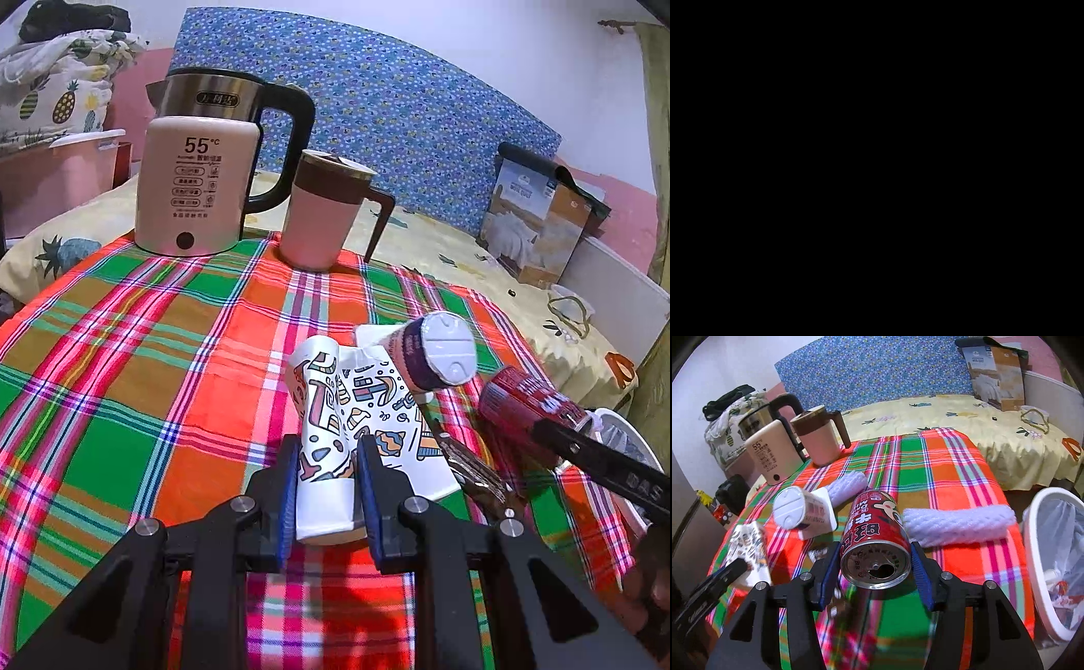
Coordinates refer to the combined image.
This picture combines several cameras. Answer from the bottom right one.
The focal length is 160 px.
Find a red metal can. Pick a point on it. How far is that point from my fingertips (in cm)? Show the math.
Where the fingertips would meet: pixel (875, 553), depth ≈ 12.9 cm
Red metal can: pixel (875, 539), depth ≈ 9.1 cm
Ahead = object depth − fingertip depth = 9.1 − 12.9 = -3.8 cm
Right of the fingertips ≈ 0.0 cm
Down from the fingertips ≈ -2.0 cm
Distance = √(ahead² + right² + down²) = √((-3.8)² + 0.0² + (-2.0)²) = 4.3 cm
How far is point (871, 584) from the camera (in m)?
0.102
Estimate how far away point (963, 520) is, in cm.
10.6
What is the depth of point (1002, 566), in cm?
8.8
